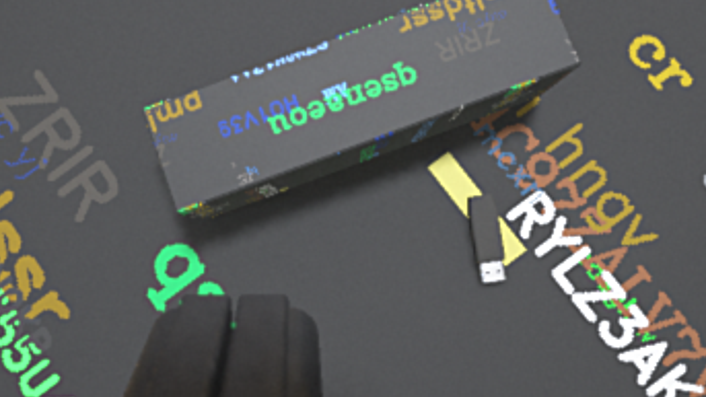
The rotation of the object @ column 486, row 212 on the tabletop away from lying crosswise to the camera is 82 deg.
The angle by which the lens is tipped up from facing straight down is 5 deg.
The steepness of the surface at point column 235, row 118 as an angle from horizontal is 0 deg.
